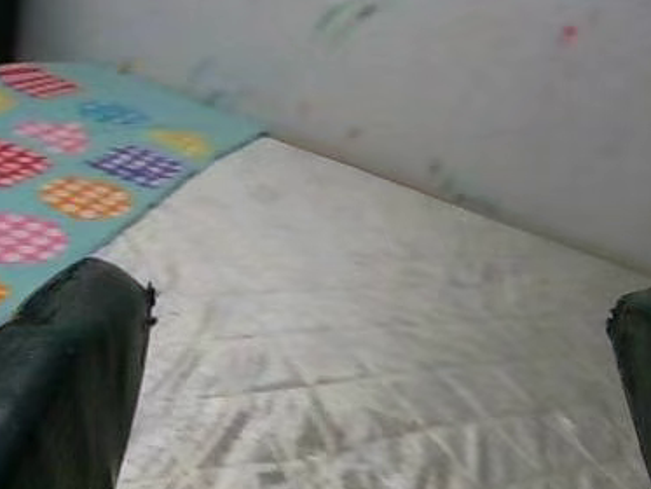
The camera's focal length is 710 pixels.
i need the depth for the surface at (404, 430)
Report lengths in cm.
73 centimeters.
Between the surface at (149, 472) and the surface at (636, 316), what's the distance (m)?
0.56 meters.
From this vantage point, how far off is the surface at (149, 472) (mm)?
590 millimeters.
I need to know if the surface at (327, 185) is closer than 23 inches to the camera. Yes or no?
No.
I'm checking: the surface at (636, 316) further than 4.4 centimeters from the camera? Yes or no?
Yes.
